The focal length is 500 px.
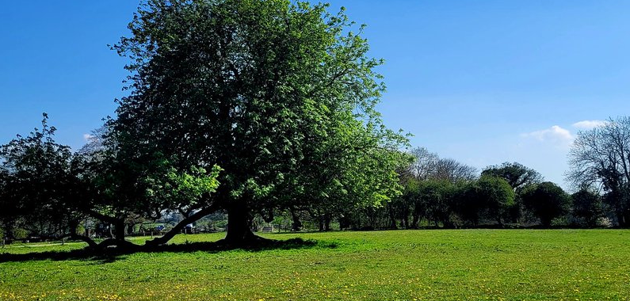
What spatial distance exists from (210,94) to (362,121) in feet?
32.9

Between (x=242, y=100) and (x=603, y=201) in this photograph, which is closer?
(x=242, y=100)

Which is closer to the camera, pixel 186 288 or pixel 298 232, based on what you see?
pixel 186 288

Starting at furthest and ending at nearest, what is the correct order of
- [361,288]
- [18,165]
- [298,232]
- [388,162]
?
1. [298,232]
2. [388,162]
3. [18,165]
4. [361,288]

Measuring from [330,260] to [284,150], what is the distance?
7916mm

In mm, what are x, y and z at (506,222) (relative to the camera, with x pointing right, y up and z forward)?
(28762, -10786, 76679)

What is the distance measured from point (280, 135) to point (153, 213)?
357 inches

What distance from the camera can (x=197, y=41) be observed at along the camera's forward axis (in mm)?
29867

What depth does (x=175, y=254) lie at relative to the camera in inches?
1056

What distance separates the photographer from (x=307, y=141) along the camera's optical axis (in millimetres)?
30530

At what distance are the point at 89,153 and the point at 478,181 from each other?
5844 cm

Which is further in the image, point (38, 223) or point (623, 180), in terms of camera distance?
point (623, 180)

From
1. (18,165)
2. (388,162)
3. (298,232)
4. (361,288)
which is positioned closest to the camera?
(361,288)

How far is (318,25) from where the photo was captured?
31.6m

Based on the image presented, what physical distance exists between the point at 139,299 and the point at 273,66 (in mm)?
18686

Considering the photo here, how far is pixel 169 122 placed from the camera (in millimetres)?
29103

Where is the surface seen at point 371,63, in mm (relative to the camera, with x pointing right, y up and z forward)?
(3674, 5719, 33347)

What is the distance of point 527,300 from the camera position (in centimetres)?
1271

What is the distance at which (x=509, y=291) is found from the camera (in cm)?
1402

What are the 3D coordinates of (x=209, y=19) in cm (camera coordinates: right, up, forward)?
(-633, 785, 2993)

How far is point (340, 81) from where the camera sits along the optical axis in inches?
1295

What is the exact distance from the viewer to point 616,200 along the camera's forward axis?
70.1 meters

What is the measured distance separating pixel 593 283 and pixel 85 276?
1736cm
